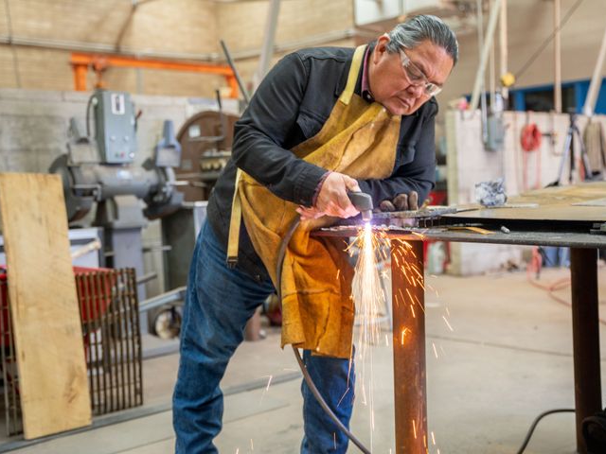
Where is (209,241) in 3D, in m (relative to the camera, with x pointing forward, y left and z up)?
(2.09, 0.28, -0.04)

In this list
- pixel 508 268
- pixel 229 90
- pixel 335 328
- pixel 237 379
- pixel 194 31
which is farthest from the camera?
pixel 194 31

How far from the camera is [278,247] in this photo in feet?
6.01

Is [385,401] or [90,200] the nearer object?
[385,401]

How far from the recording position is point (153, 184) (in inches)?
196

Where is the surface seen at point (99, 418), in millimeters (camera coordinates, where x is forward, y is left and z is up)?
(3144, 909, -858)

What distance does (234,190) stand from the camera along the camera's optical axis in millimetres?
2030

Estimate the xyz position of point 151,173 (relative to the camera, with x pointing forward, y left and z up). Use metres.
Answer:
(5.00, 1.08, 0.38)

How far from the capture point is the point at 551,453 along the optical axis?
2612mm

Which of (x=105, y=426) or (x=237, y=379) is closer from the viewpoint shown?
(x=105, y=426)

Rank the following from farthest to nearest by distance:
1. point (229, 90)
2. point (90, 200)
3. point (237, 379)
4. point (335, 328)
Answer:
point (229, 90), point (90, 200), point (237, 379), point (335, 328)

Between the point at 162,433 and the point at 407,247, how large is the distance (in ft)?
5.65

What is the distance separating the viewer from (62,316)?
3070mm

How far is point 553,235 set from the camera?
4.98 ft

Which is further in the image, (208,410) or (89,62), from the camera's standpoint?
(89,62)

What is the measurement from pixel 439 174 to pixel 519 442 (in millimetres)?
5164

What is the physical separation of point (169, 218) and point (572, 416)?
342 centimetres

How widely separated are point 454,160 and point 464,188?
32cm

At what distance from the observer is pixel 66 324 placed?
3076 mm

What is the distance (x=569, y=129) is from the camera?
7.91 metres

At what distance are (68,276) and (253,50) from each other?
10720 millimetres

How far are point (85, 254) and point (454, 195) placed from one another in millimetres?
4202

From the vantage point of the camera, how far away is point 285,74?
6.06 feet
